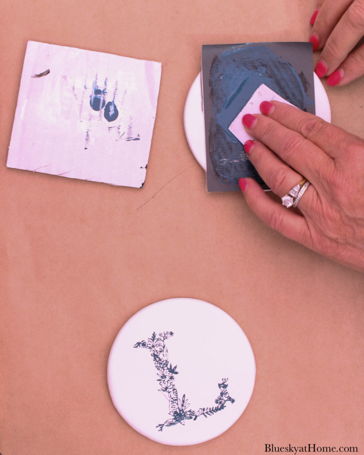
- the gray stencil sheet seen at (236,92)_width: 83 mm
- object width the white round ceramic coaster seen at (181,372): 101 mm
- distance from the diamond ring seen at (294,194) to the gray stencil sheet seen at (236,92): 81 mm
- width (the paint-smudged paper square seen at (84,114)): 96 mm
